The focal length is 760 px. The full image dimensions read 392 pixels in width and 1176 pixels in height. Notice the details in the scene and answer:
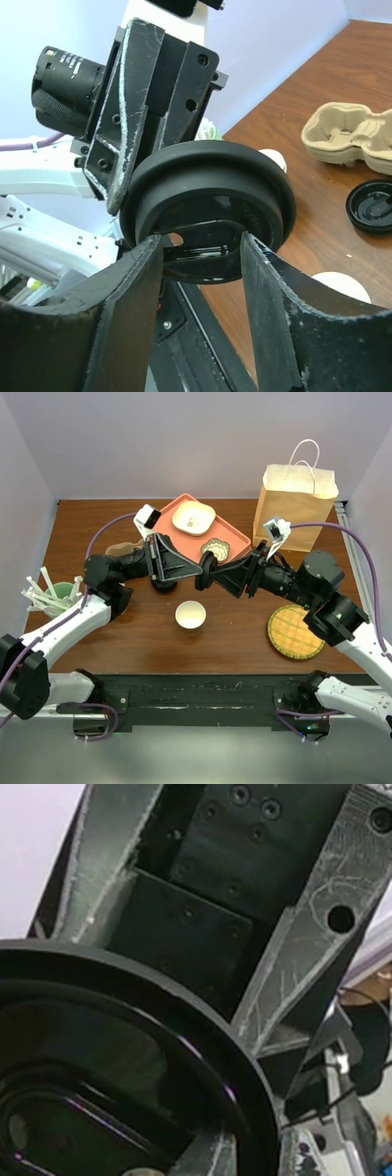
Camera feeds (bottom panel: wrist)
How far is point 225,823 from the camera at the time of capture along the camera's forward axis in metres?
0.229

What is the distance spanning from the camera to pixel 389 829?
0.215 metres

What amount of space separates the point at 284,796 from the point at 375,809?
0.093 ft

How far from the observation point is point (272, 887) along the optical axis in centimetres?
22.9

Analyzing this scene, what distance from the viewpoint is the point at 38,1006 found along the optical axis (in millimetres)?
144

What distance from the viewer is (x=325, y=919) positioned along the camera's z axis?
0.671 feet

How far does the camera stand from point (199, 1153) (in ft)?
0.419

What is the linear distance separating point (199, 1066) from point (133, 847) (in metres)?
0.087

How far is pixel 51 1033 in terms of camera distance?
5.79 inches

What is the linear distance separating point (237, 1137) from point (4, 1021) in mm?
49

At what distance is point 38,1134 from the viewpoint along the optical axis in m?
0.156

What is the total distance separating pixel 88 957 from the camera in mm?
131

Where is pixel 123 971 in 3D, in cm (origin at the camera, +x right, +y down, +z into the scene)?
(-1.2, -0.1, 13.1)

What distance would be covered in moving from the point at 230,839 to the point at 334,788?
0.114 ft

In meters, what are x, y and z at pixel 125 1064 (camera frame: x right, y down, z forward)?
(-0.013, 0.016, 0.147)

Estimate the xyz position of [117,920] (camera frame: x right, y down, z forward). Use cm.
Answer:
(-2.1, -1.6, 21.3)

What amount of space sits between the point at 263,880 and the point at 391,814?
4.3cm
